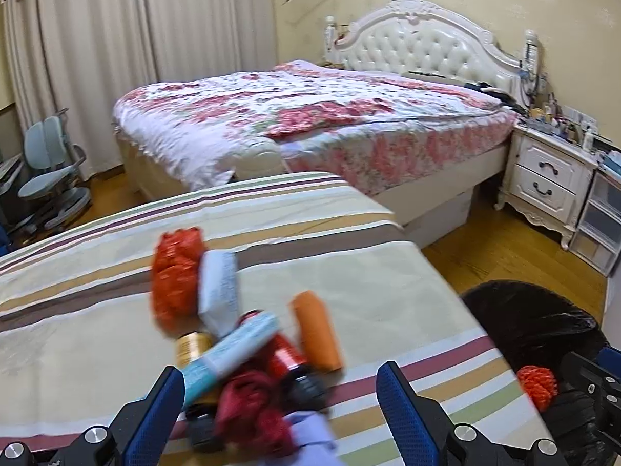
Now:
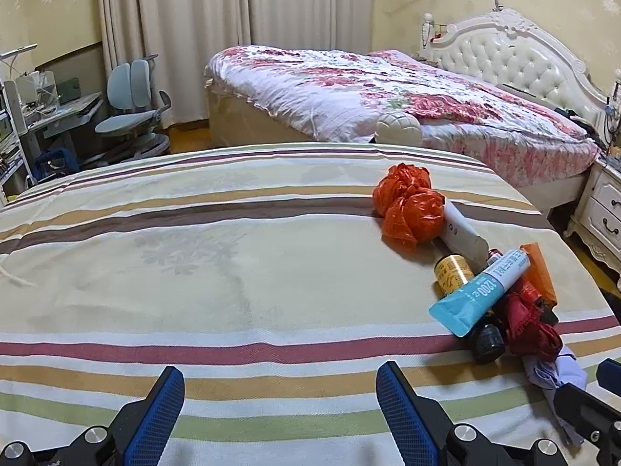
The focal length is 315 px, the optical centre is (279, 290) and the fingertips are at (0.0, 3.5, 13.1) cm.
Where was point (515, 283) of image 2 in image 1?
[250, 360]
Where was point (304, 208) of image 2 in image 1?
[105, 293]
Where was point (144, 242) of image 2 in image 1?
out of view
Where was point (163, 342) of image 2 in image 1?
out of view
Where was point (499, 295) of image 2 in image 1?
[210, 384]
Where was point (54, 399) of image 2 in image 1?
out of view
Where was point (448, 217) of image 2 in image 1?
[207, 283]
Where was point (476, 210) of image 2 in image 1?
[285, 247]
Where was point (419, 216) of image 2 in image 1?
[168, 293]
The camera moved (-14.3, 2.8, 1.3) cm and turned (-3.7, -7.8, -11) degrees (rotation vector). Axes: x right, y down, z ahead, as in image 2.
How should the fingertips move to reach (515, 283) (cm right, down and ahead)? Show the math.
Match in image 1: (250, 360)
Lens distortion: too large to triangulate
Depth by eye ≈ 16.3 cm
Right of the camera ≈ 15.4 cm
Down from the camera ≈ -0.4 cm
Offset = (right, down, depth) - fingertips = (15.4, -0.4, 16.3) - (0.0, 3.5, 13.1) = (15.4, -3.9, 3.2) cm
Between the fingers? no
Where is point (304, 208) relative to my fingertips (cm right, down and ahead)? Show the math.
Match in image 1: (105, 293)
Lens distortion: too large to triangulate
Depth by eye ≈ 26.0 cm
Right of the camera = (x - centre x) * depth / focal length = (304 - 279) * 26.0 / 315 = 2.1 cm
Down from the camera = (y - centre y) * depth / focal length = (208 - 290) * 26.0 / 315 = -6.8 cm
Offset = (right, down, depth) - fingertips = (2.1, -6.8, 26.0) - (0.0, 3.5, 13.1) = (2.1, -10.3, 12.9) cm
Between the fingers? no
